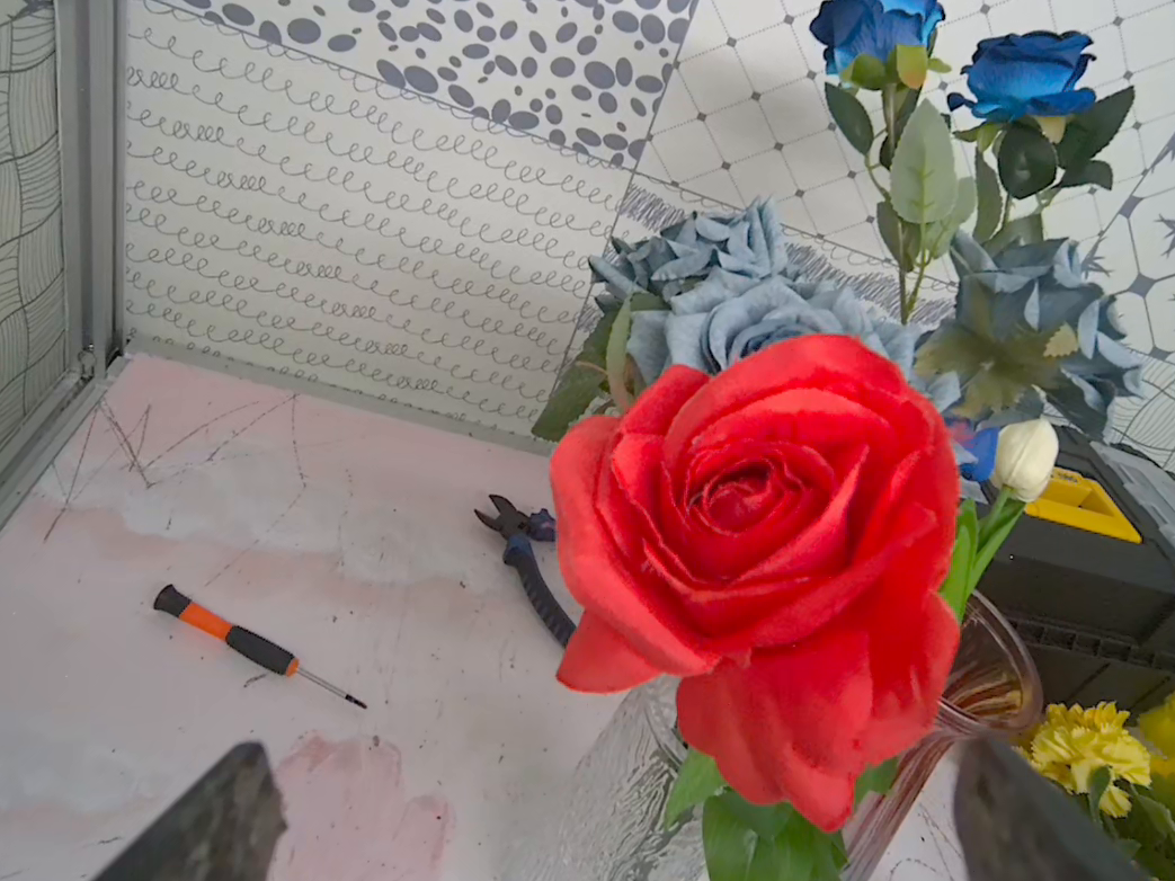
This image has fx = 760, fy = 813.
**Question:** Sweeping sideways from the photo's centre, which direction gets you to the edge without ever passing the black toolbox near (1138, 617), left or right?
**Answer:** left

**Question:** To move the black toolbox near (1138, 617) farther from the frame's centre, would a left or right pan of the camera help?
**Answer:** left

